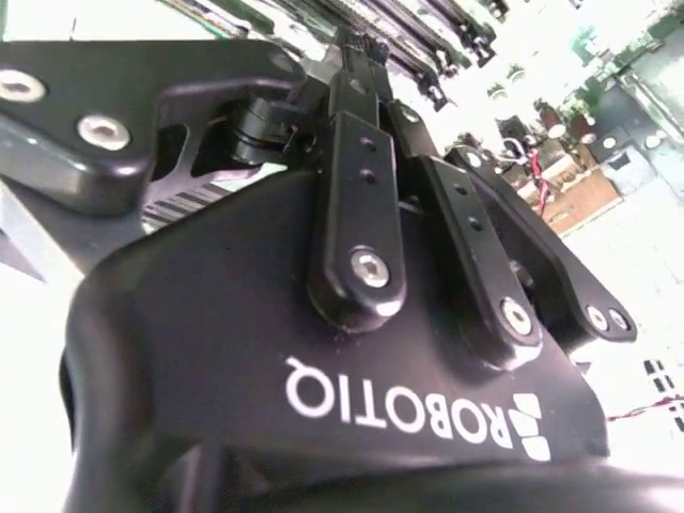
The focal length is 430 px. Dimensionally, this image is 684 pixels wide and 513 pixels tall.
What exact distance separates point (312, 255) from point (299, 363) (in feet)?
0.077

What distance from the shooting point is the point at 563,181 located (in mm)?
180

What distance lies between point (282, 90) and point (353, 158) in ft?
0.122

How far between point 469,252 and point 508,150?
0.093m

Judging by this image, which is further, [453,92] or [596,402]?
[453,92]

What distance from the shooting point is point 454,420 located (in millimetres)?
77

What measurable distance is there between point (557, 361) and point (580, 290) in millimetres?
27

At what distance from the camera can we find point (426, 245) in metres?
0.110

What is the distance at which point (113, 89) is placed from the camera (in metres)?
0.092

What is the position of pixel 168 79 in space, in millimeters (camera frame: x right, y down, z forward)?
(-42, -43, 102)

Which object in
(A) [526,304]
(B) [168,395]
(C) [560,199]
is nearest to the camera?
(B) [168,395]

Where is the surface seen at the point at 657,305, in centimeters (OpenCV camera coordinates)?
(11.1, 1.8, 14.6)

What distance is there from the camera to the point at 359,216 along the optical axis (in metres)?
0.093

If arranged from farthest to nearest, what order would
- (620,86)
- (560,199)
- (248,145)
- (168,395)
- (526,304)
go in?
(560,199) > (620,86) > (248,145) > (526,304) > (168,395)

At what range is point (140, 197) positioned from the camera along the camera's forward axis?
9.0 centimetres

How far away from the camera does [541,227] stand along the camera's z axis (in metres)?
0.135

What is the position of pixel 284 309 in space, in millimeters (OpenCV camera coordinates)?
(-10, 10, 78)

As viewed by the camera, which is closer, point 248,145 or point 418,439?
point 418,439

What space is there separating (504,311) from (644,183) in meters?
0.112

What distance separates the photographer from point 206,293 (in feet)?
0.239

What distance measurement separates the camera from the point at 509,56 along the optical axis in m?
0.141

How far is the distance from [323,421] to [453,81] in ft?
0.389
